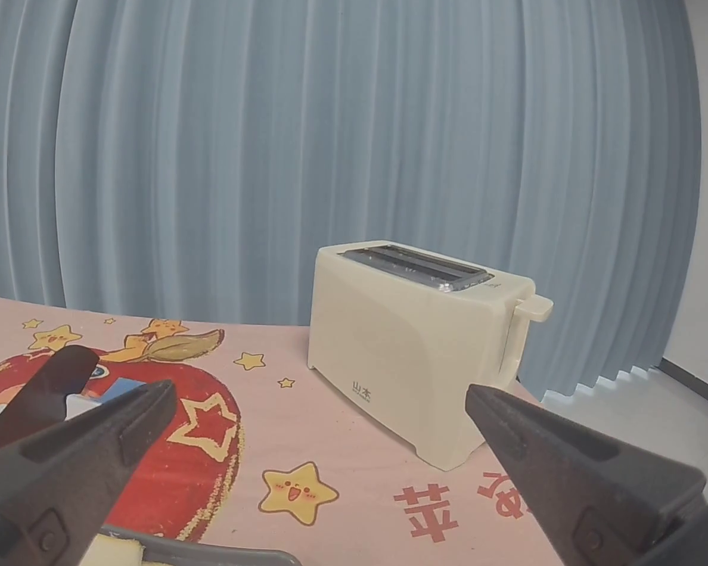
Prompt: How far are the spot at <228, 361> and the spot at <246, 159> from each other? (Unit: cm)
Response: roughly 66.1 centimetres

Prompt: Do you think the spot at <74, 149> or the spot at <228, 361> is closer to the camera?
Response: the spot at <228, 361>

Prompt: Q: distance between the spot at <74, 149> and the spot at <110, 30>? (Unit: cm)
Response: roughly 42.2 centimetres

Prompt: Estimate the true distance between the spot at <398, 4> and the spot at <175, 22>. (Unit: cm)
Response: roughly 71.6 centimetres

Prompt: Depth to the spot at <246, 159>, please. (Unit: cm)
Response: roughly 83.0 centimetres

